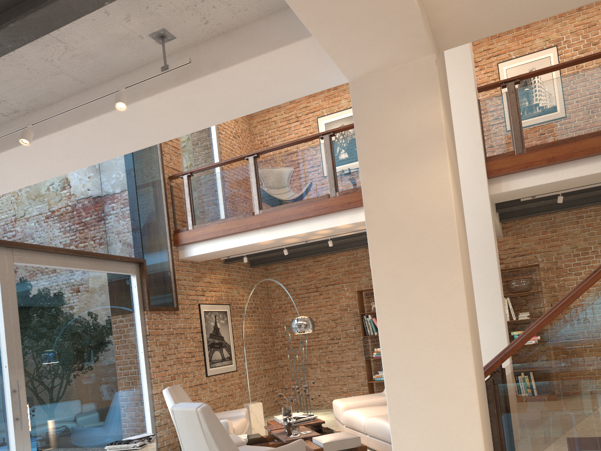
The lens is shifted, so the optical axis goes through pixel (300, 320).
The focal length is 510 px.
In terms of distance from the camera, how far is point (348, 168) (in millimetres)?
6724

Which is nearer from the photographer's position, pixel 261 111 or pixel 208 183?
pixel 208 183

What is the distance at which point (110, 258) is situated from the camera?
21.4ft

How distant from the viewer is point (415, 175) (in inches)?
100

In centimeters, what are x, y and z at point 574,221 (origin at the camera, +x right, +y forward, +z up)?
(440, 823, 160)

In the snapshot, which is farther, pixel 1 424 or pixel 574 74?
pixel 574 74

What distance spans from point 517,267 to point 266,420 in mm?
5076

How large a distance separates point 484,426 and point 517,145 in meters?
4.45

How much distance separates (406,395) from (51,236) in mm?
5594

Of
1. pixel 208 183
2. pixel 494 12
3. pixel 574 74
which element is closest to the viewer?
pixel 494 12

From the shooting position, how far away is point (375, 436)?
588 cm

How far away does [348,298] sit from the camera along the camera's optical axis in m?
9.81

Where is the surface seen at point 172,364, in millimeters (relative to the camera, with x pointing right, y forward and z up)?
(-1861, 7460, -633)

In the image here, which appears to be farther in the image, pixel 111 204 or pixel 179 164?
pixel 179 164

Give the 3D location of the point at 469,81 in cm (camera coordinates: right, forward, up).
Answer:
(197, 597, 279)

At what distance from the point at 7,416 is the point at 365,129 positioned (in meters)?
4.59

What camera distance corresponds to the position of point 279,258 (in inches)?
380

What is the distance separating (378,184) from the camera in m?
2.62

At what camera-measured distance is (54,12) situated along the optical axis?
2.12 metres

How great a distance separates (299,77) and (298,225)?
13.9ft

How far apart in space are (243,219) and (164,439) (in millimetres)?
3284

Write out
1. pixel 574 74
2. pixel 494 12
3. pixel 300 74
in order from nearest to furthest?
pixel 494 12 < pixel 300 74 < pixel 574 74

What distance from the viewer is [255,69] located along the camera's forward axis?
8.76 feet
